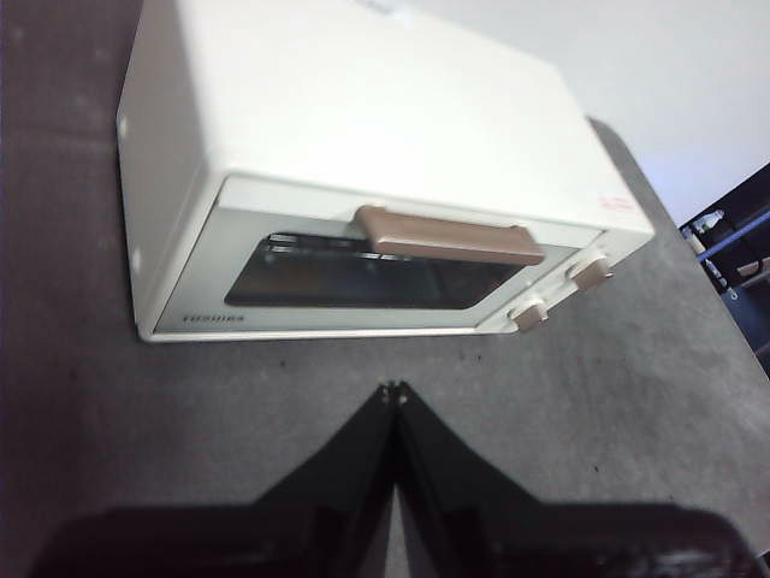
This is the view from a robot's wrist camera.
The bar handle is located 19.9 centimeters from the end effector's fingertips.
